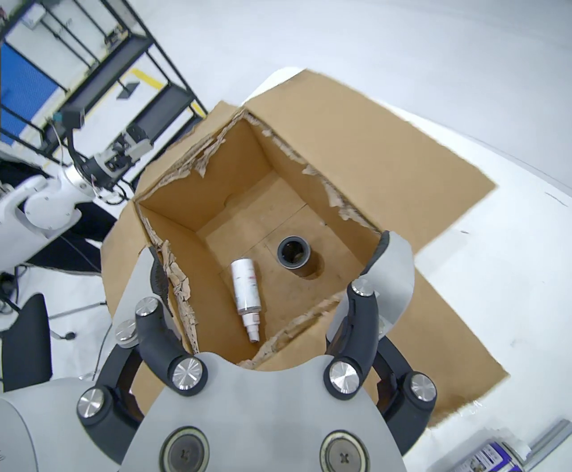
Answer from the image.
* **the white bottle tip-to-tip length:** 5.4 inches
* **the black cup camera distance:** 13.4 inches
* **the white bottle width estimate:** 1.6 inches
